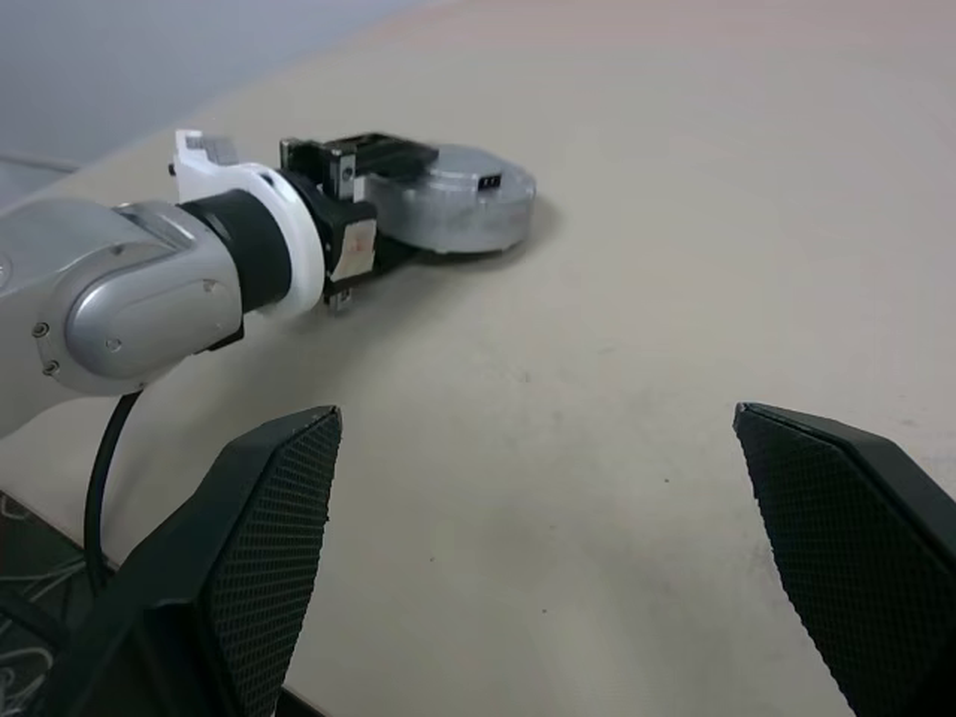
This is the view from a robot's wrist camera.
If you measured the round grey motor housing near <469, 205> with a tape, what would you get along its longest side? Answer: 8 centimeters
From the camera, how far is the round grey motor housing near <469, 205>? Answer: 26 centimeters
